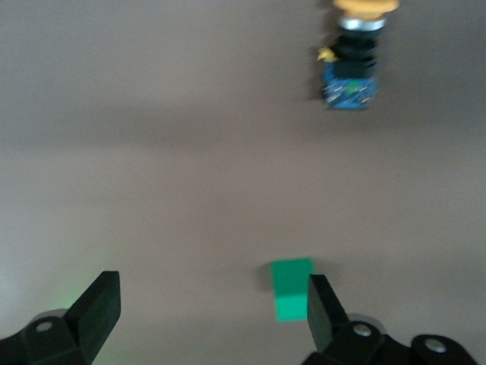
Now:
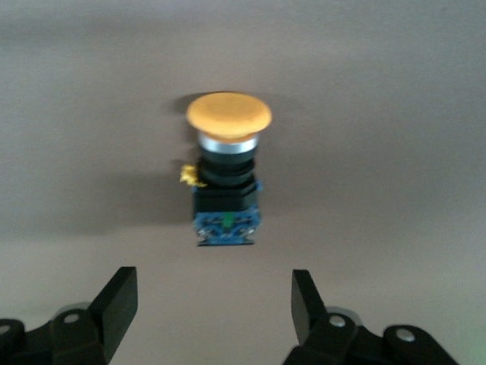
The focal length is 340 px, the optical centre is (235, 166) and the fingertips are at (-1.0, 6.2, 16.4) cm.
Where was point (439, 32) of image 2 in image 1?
out of view
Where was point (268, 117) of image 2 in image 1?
[397, 3]
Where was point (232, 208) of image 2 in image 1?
[358, 76]
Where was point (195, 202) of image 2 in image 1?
[330, 73]
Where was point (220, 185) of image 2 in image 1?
[351, 57]
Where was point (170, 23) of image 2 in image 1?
out of view
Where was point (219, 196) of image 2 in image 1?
[349, 66]
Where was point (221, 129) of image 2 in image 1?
[362, 9]
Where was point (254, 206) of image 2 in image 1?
[373, 77]
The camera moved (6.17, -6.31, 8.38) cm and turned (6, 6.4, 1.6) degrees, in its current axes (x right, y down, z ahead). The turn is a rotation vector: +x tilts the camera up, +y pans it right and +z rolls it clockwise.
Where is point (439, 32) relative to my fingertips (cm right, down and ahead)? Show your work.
Same point in image 1: out of view, so can't triangulate
Estimated depth ≈ 16.7 cm
Right of the camera = (x - centre x) · depth / focal length = (439 - 235) · 16.7 / 340 = 10.0 cm
Down from the camera = (y - centre y) · depth / focal length = (32 - 166) · 16.7 / 340 = -6.6 cm
From the fingertips = (right, down, depth) - fingertips = (10.0, -6.6, 16.7) - (-1.0, 6.2, 16.4) = (11.0, -12.8, 0.3) cm
Would the fingertips close on that exact spot? no
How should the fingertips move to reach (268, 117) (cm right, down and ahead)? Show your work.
Same point in image 1: (397, 3)
Lens distortion: small
With the camera's turn undone = (397, 3) rotated by (-6, -6.4, -1.6) degrees = (343, 47)
Disparity in x = 343 - 268 = 75 px
Pixels from centre = 343 - 235 = 108 px
Depth = (focal length · move right - pixels from centre · move ahead) / disparity = (340 · 6.17 - 108 · 8.38) / 75 = (2097.8 - 905.04) / 75 = 1192.76 / 75 = 15.9 cm
Right of the camera = (x - centre x) · depth / focal length = (268 - 235) · 15.9 / 340 = 1.5 cm
Down from the camera = (y - centre y) · depth / focal length = (117 - 166) · 15.9 / 340 = -2.3 cm
From the fingertips = (right, down, depth) - fingertips = (1.5, -2.3, 15.9) - (-1.0, 6.2, 16.4) = (2.5, -8.5, -0.5) cm
Would the fingertips close on that exact spot? no
